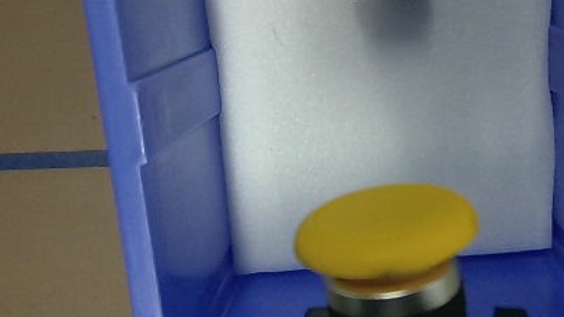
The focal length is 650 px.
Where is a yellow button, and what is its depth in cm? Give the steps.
Position in the image: (393, 229)
Edges: (295, 238), (476, 225)
Apparent size = sqrt((476 - 295)**2 + (238 - 225)**2) = 181 px
True size ~ 4.3 cm
Distance = focal length * true size / apparent size = 650 * 4.3 / 181 = 15.4 cm
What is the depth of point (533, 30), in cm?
34.6
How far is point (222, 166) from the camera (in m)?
0.35
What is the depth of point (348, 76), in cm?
34.8
